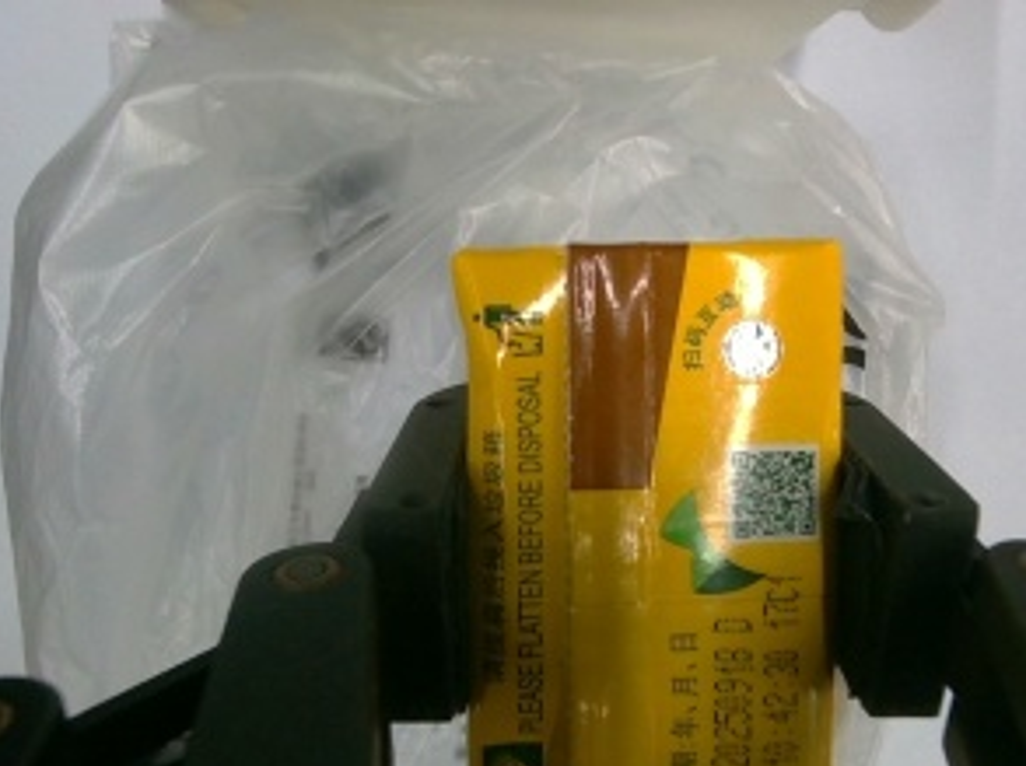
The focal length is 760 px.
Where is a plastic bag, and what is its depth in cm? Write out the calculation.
Location: (313, 148)
Edges: (4, 401), (837, 121)
Apparent span = √((837 − 4)² + (401 − 121)²) = 879 px
True span ≈ 21.5 cm
Distance from the camera = focal length × true span ÷ apparent span = 760 × 21.5 ÷ 879 = 18.6 cm
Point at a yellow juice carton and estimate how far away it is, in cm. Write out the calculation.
Location: (653, 428)
Edges: (474, 540), (824, 540)
Apparent span = 824 − 474 = 350 px
True span ≈ 3.8 cm
Distance from the camera = focal length × true span ÷ apparent span = 760 × 3.8 ÷ 350 = 8.3 cm
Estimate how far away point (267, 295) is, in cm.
22.6
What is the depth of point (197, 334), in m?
0.196
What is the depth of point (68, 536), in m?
0.188
